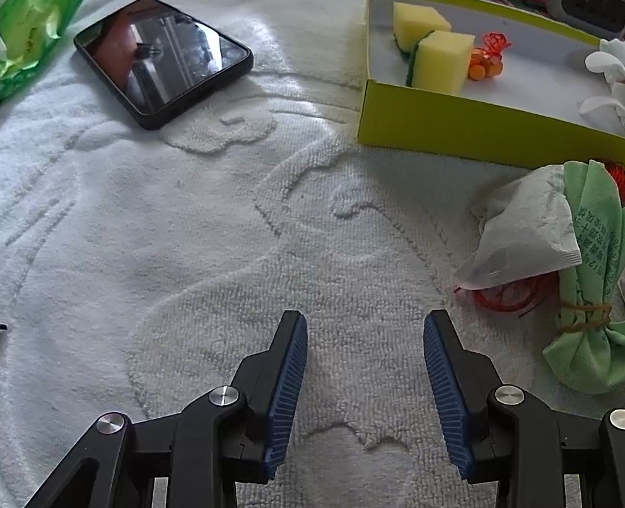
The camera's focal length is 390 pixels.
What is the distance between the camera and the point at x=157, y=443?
About 73 millimetres
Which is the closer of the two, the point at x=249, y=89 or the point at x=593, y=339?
The point at x=593, y=339
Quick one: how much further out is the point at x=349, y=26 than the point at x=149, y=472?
About 170 millimetres
